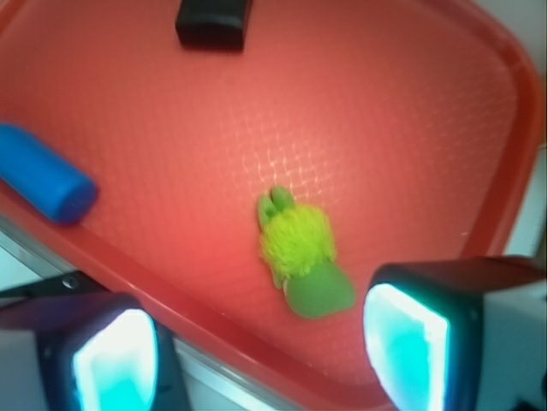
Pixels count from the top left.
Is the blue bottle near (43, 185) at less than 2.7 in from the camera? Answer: nope
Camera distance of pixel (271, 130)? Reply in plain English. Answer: The z-distance from the camera to pixel (271, 130) is 187 mm.
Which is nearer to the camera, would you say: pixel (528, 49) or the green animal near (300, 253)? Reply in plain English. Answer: Checking pixel (528, 49) against the green animal near (300, 253), the one with less depth is the green animal near (300, 253).
